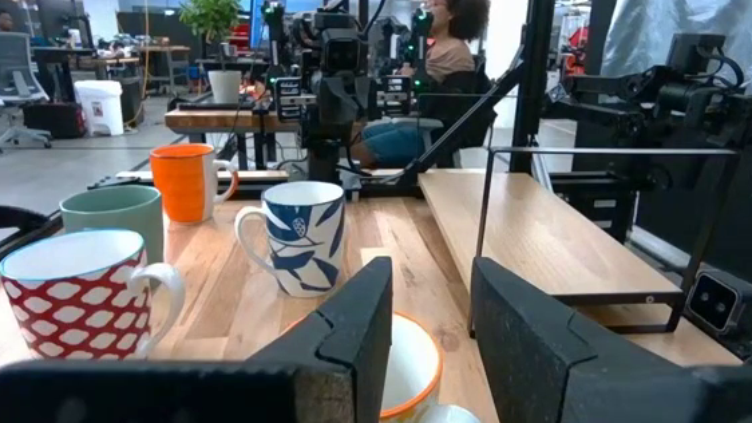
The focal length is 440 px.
Compute the depth of the blue-rimmed mug at pixel (301,210) in camera coordinates. No need to be exact. Relative to the camera, the blue-rimmed mug at pixel (301,210) sits at a depth of 16 inches.
Compute the depth of the red-patterned mug at pixel (75,277) in camera coordinates. No need to be exact. Relative to the camera, the red-patterned mug at pixel (75,277) sits at a depth of 11 inches.
Compute the depth of the white mug at pixel (414,414) in camera coordinates. No need to be exact. Relative to the camera, the white mug at pixel (414,414) sits at a depth of 7 inches.
How much lateral travel brings the tool tip in line with the blue-rimmed mug at pixel (301,210)? No need to be exact. Centering the tool tip on the blue-rimmed mug at pixel (301,210) calls for a sideways translation of 4 inches left.
Which way should the end effector shift to line up with the red-patterned mug at pixel (75,277), left or right? From the hand's current position, the red-patterned mug at pixel (75,277) is to the left.
Which way in the onboard image, up or down, gets the tool pointing at the white mug at pixel (414,414)? To point straight at the white mug at pixel (414,414), the robot's hand shifts in its camera picture down.
Should the gripper go up or down in the onboard camera view so it's aimed squarely at the red-patterned mug at pixel (75,277)? Seen from the hand camera, aiming at the red-patterned mug at pixel (75,277) calls for a shift down.
